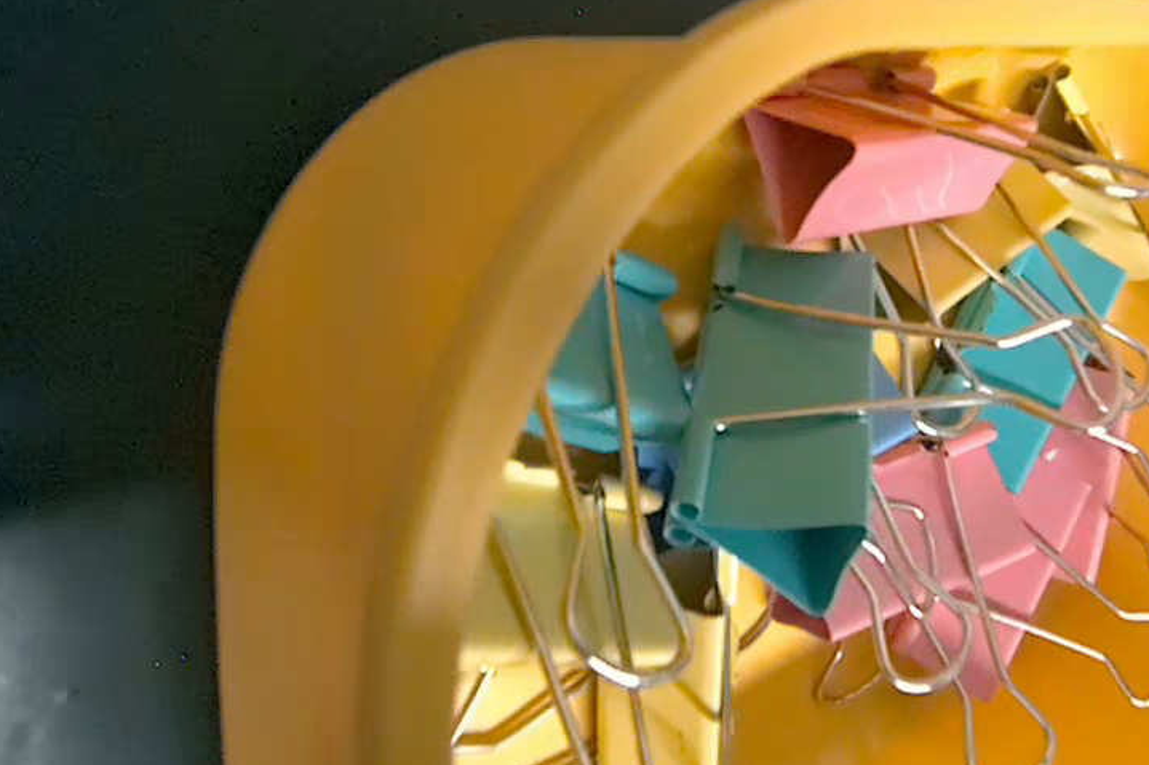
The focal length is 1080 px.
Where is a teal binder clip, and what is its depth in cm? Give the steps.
Pixel: (769, 495)
Opposite edges: (758, 572), (816, 253)
Span in the image = sqrt((816 - 758)^2 + (572 - 253)^2) = 324 px
Physical span: about 4.8 cm
Depth = focal length * physical span / span in the image = 1080 * 4.8 / 324 = 16.0 cm
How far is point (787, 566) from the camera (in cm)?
15.5
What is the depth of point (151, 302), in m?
0.116
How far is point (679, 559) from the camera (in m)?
0.176
